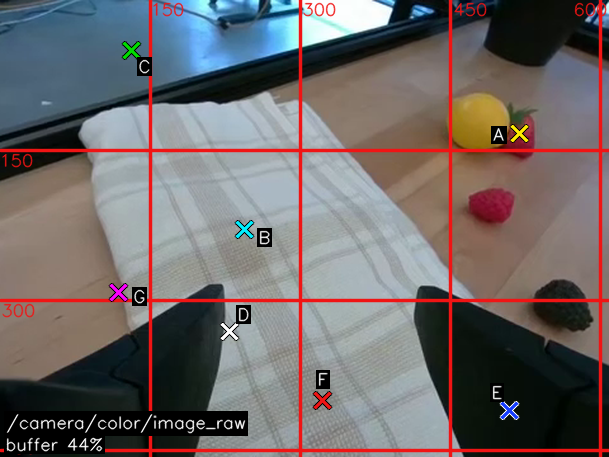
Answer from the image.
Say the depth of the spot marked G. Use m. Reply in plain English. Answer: Along the camera's viewing axis, the spot marked G is 0.200 m out.
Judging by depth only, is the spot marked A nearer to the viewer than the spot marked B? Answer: no
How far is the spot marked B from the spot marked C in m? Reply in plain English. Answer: The straight-line distance between the spot marked B and the spot marked C is 2.308 m.
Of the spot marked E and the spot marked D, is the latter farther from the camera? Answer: yes
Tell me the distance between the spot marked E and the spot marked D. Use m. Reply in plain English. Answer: The Euclidean distance from the spot marked E to the spot marked D measures 0.134 m.
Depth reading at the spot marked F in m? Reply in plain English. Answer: Along the camera's viewing axis, the spot marked F is 0.169 m out.
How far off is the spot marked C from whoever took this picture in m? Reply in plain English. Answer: In this image, the depth of the spot marked C is roughly 2.126 m.
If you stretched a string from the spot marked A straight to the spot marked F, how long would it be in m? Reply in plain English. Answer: Measured point to point, the spot marked A and the spot marked F are 0.290 m apart.
